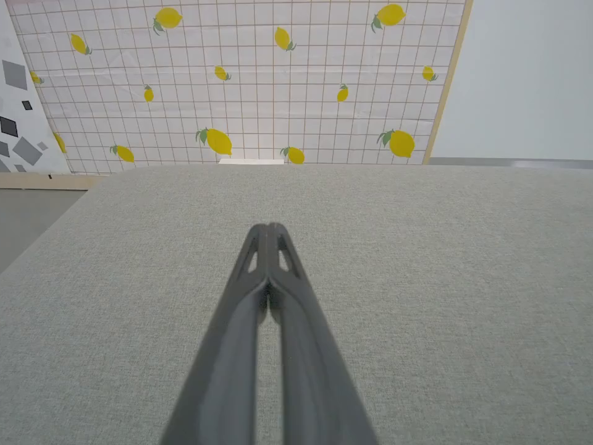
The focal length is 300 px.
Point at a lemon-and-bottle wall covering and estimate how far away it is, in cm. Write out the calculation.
Location: (187, 82)
Endpoints: (37, 87), (443, 87)
Size in the image = 443 - 37 = 406 px
Real size ≈ 123.6 cm
Distance = focal length · real size / size in the image = 300 · 123.6 / 406 = 91.3 cm
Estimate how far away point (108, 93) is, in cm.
93.5
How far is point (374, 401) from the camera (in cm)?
19.5
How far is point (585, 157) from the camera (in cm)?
110.9
